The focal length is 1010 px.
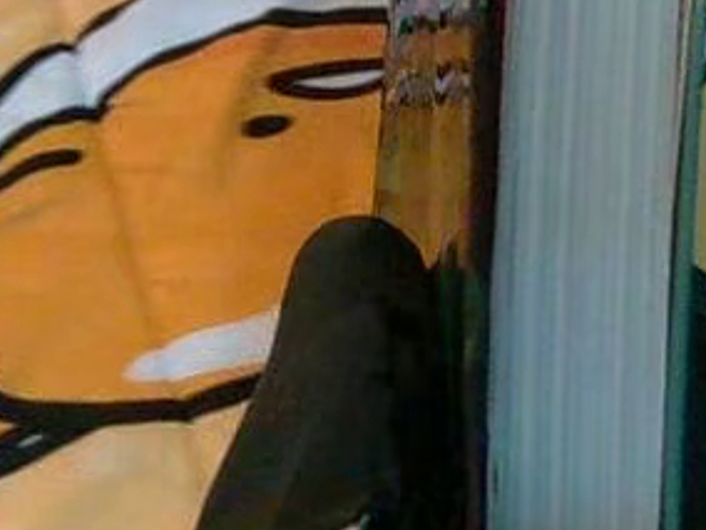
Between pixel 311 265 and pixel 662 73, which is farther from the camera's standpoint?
pixel 311 265

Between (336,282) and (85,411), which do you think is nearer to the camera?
(336,282)

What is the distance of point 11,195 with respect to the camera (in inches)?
10.44

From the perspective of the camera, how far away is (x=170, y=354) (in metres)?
0.223

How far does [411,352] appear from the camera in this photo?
0.075m

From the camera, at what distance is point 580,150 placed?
0.201 feet

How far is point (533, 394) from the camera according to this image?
62 millimetres

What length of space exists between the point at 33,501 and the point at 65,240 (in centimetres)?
6.6

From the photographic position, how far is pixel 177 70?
27.6 centimetres

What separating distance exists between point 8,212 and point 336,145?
8.7cm

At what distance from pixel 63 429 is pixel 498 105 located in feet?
0.585

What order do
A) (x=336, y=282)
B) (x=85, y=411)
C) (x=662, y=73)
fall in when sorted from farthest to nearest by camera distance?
1. (x=85, y=411)
2. (x=336, y=282)
3. (x=662, y=73)

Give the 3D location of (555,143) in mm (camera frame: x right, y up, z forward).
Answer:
(12, 8, 61)

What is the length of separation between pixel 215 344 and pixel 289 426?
0.152 m

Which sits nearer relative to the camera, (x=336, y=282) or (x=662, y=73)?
(x=662, y=73)

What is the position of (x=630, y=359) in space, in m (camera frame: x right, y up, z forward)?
(0.017, -0.006, 0.062)

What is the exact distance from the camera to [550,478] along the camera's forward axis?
6.2 cm

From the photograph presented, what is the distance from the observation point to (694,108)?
6.1 centimetres

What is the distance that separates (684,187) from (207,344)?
17.0cm

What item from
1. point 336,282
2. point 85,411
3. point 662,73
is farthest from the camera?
point 85,411

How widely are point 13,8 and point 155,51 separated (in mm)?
68

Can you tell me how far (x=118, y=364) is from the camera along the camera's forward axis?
225mm

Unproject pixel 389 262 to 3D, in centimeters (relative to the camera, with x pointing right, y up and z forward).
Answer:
(0.3, 0.0, 8.2)
